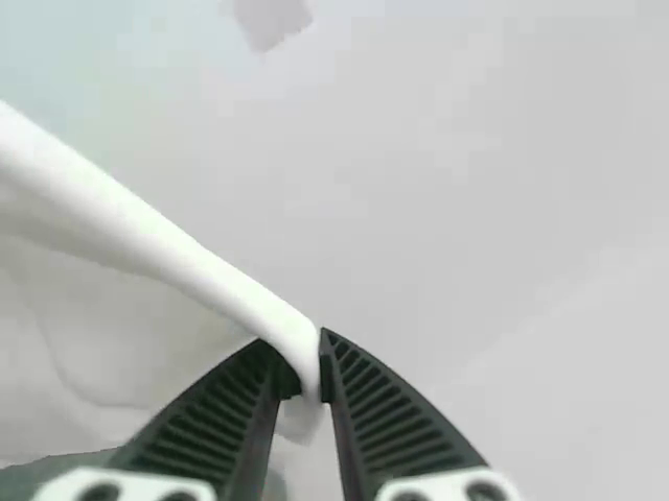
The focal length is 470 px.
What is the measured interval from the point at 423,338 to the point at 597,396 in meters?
0.111

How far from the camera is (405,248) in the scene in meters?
0.256

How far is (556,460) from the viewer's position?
28.4 centimetres

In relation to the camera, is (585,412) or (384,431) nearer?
(384,431)

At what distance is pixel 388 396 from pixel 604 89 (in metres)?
0.237

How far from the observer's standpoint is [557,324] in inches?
10.75

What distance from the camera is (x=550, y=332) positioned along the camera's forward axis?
27.3 cm

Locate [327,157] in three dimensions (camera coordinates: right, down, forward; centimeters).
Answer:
(-0.9, -4.8, 24.2)

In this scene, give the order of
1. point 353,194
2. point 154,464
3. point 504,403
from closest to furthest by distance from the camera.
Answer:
point 154,464 < point 353,194 < point 504,403

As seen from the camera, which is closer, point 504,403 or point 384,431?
point 384,431

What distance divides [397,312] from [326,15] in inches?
6.15

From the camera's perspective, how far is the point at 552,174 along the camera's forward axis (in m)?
0.259

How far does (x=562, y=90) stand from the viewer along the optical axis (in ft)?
0.831

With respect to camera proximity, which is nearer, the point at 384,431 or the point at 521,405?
the point at 384,431

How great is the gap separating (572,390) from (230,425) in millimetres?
249

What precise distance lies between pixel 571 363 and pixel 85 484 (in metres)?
0.271

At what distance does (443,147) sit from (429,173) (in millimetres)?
15

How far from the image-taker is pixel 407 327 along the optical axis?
10.39 inches

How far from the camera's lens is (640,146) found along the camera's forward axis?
0.261 meters

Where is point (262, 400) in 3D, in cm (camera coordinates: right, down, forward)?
(-1.7, 3.2, 10.0)

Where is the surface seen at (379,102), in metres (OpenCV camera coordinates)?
(0.018, -0.075, 0.239)

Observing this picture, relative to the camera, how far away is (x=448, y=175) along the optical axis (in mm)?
252

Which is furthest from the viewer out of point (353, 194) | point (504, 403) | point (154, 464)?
point (504, 403)
